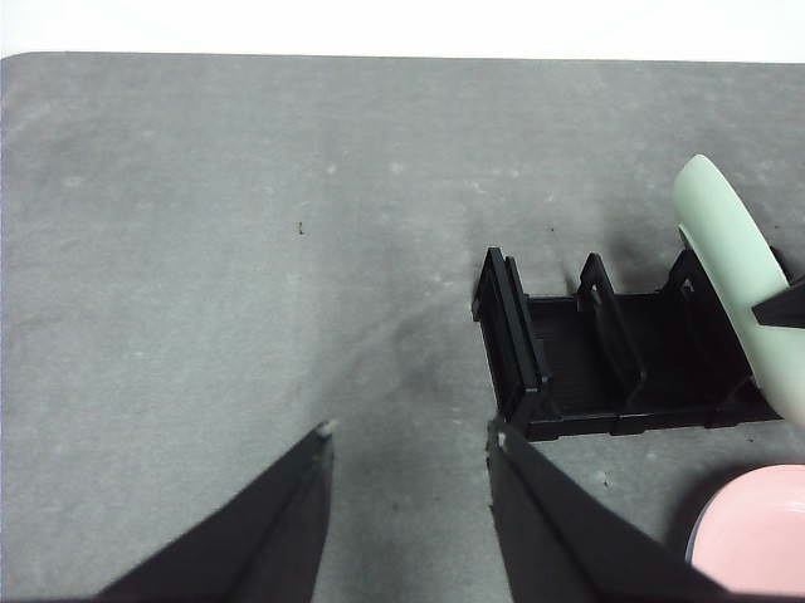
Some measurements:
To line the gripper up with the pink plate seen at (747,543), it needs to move 0.215 metres right.
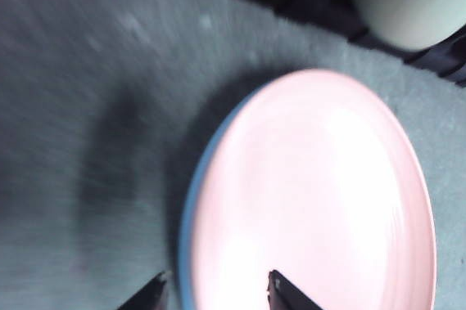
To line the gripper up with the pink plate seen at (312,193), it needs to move 0.059 metres right.
